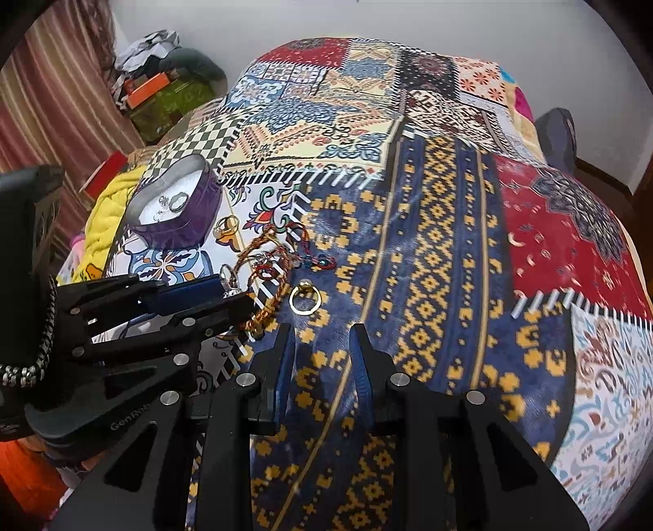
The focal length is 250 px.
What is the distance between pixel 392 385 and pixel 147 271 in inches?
8.28

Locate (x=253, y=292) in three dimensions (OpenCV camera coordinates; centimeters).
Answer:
(-4.3, 1.5, 16.3)

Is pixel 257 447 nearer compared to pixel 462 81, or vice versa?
pixel 257 447

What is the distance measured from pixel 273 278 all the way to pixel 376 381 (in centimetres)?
10.6

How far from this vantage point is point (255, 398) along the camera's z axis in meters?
0.071

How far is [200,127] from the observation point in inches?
11.13

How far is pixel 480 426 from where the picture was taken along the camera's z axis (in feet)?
0.169

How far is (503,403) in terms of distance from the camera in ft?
0.236

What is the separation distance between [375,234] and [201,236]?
0.463ft

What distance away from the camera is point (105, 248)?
1.229 feet

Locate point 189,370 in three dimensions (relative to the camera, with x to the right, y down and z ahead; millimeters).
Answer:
(-53, 41, 89)

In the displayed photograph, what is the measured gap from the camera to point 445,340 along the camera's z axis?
0.118m

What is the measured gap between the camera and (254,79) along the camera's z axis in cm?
46.6

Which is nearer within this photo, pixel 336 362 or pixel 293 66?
pixel 336 362

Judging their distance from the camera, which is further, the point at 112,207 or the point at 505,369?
the point at 112,207

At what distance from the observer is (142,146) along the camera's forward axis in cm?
133.1

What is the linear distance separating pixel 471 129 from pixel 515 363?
0.451 metres

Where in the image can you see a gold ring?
(304, 299)
